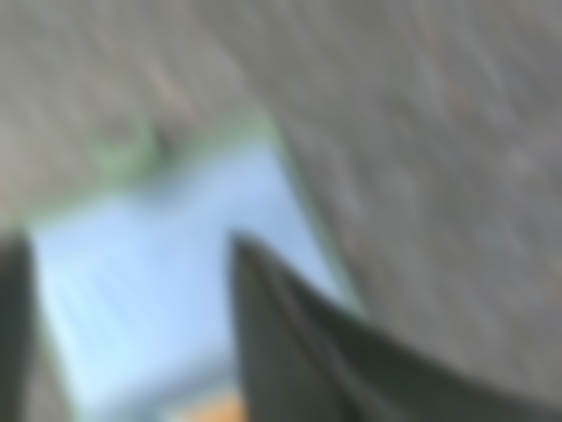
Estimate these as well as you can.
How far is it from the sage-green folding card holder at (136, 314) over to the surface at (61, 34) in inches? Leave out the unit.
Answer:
4.4
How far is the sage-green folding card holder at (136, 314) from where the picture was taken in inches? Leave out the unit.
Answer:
10.1
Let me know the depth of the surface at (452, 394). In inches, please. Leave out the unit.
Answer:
3.2
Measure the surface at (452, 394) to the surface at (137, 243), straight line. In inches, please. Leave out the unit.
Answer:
7.7
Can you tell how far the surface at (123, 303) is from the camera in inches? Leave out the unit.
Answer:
10.1
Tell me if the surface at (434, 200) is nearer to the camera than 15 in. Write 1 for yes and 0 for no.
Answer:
1
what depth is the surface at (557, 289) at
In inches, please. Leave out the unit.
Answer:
10.8
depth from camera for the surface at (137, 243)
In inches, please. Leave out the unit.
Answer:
10.4
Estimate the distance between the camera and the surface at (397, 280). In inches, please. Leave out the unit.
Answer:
10.7
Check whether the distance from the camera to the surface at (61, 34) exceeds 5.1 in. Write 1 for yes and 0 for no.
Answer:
1
